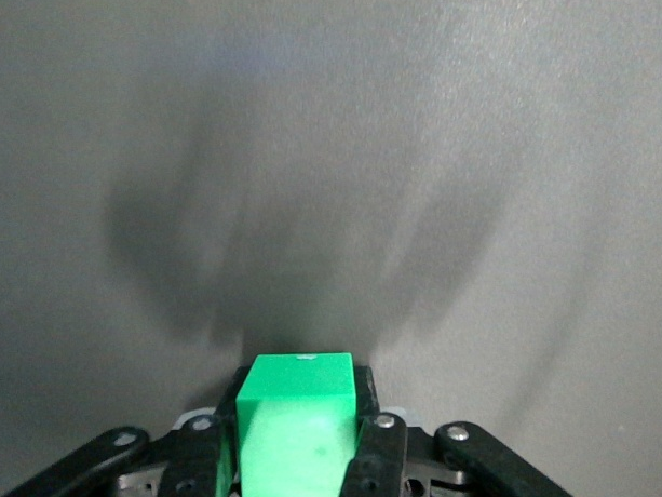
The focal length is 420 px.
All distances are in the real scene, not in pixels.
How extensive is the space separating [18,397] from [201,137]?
5.12 inches

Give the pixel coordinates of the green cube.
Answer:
[296,420]

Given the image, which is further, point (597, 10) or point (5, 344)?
point (5, 344)

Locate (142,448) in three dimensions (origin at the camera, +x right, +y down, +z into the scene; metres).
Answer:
(-0.050, 0.053, 0.109)

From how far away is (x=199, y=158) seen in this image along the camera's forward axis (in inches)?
5.97

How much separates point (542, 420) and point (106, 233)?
0.187 metres

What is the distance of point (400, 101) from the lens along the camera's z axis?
5.82 inches

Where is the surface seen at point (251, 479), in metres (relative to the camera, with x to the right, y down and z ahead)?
(-0.024, 0.071, 0.127)

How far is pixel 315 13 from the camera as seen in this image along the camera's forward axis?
0.143 metres

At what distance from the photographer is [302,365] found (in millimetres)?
149

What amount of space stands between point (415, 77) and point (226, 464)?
0.138m

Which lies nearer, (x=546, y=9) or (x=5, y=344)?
(x=546, y=9)

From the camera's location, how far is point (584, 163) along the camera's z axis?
5.94 inches

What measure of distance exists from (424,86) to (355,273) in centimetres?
7.1

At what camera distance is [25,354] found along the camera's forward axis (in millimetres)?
166

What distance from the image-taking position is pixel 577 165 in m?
0.151

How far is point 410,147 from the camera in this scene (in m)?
0.151
